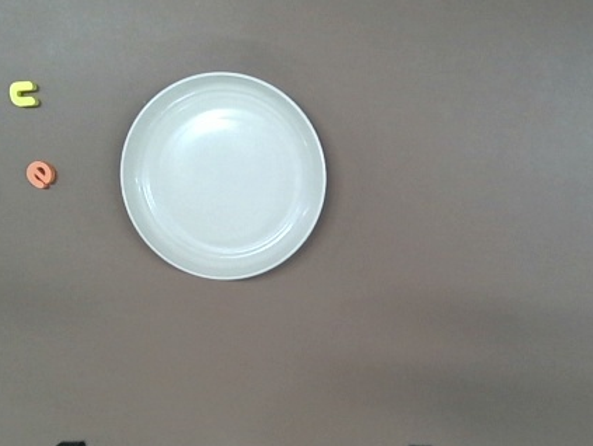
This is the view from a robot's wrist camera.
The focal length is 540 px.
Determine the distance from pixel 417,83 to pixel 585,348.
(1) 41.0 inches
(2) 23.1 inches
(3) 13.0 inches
(3) 13.0 inches
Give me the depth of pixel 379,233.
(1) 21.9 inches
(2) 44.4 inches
(1) 21.9 inches
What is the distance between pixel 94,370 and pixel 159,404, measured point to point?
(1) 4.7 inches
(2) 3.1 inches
(2) 3.1 inches
